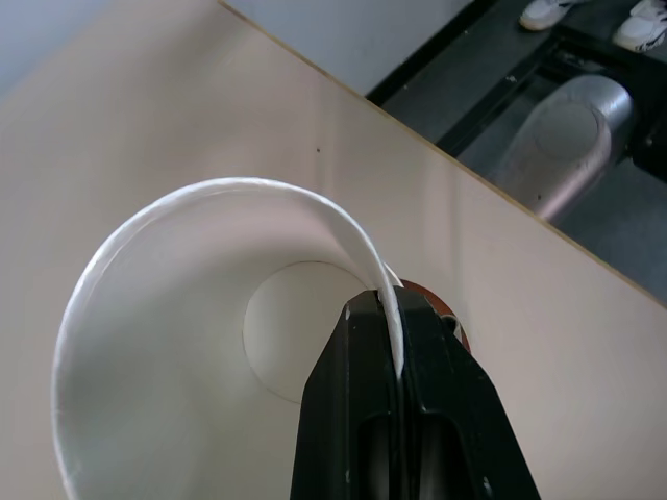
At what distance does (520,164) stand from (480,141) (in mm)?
574

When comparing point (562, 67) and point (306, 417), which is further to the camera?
point (562, 67)

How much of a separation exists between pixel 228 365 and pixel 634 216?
3.274 feet

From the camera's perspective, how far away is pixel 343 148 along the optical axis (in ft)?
0.997

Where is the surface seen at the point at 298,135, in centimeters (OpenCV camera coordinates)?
(-2.8, -9.1, 32.0)

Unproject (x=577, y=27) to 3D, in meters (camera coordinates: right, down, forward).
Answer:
(0.603, -0.558, 1.004)

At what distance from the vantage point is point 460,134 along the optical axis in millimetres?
940

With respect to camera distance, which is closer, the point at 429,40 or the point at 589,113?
the point at 589,113

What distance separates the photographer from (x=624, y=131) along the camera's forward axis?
1.245 feet

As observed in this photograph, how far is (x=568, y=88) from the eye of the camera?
0.389 metres

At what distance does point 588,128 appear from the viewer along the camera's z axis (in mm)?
375

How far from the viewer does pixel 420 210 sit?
0.880 ft

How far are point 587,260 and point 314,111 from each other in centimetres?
21.7

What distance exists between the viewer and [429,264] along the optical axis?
0.255 meters

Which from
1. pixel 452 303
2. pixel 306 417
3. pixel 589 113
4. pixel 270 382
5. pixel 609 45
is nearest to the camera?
pixel 306 417

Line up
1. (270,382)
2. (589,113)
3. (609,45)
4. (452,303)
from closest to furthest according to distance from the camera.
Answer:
(270,382)
(452,303)
(589,113)
(609,45)

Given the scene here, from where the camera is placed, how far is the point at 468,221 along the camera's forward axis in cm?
25.6

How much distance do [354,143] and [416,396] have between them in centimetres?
26.2

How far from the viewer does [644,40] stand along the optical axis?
940 millimetres

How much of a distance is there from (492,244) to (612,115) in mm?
235

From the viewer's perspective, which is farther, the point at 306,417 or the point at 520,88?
the point at 520,88

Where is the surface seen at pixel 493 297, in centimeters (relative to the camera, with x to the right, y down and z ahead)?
(9.2, 2.6, 23.7)
